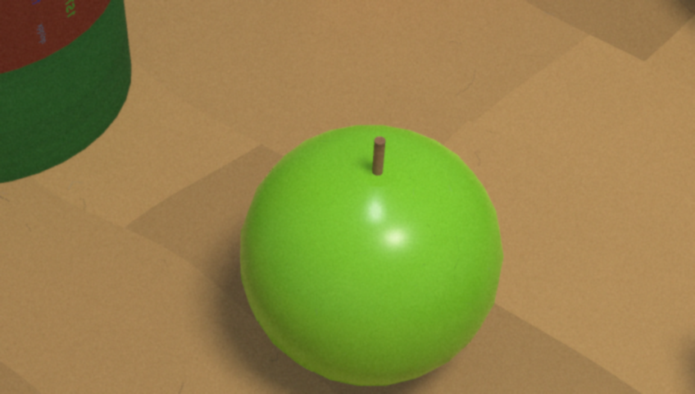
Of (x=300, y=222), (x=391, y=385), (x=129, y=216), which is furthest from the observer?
(x=129, y=216)

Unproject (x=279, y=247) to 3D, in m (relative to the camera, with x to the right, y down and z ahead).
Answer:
(-0.015, 0.011, 0.293)

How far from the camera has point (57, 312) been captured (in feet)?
1.107

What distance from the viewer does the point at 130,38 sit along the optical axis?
0.408 metres

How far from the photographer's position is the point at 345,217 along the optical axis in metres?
0.288

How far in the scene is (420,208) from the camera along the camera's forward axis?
0.290 meters

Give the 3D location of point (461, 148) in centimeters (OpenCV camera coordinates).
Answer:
(3.3, -1.4, 38.2)

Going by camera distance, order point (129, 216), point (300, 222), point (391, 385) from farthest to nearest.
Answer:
1. point (129, 216)
2. point (391, 385)
3. point (300, 222)

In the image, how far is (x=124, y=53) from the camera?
0.381 metres

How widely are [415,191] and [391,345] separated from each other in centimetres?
3.5

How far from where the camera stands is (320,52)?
16.04 inches

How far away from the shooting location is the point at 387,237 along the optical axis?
28.6 centimetres

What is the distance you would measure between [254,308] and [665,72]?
0.170 m

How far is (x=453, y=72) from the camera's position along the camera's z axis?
1.324ft

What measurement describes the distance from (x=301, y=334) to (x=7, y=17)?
111 millimetres

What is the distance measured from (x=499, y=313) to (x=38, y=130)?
135 mm

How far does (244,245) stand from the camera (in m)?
0.306

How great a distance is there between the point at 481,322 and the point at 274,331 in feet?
0.159

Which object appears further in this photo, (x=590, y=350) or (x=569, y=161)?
(x=569, y=161)

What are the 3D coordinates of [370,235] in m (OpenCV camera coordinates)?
(0.005, 0.008, 0.286)

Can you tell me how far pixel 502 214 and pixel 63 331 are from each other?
4.87 inches

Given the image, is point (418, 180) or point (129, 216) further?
point (129, 216)
